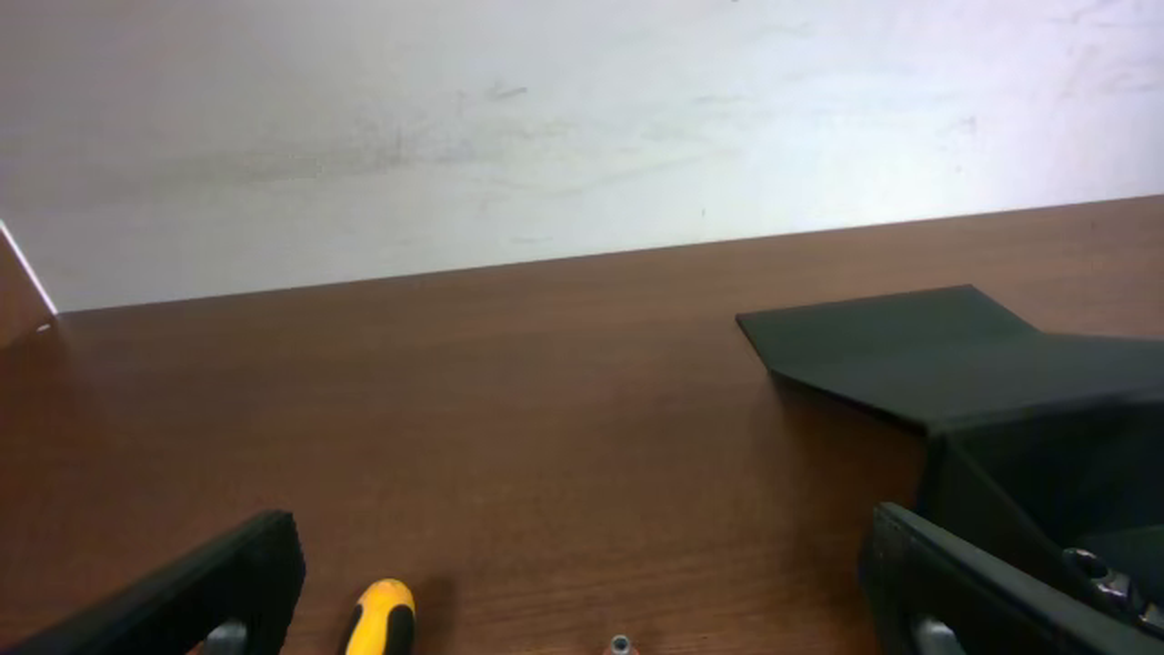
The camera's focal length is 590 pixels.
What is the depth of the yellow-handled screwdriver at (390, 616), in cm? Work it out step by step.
Physical size ≈ 2.3 cm
Opposite edges: (355, 616), (413, 616)
Size in pixels = 413 − 355 = 58 px
Distance from the camera = focal length × physical size / size in pixels = 590 × 2.3 / 58 = 23.4 cm
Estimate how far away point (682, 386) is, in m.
0.41
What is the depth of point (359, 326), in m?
0.54
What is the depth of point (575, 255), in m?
0.64
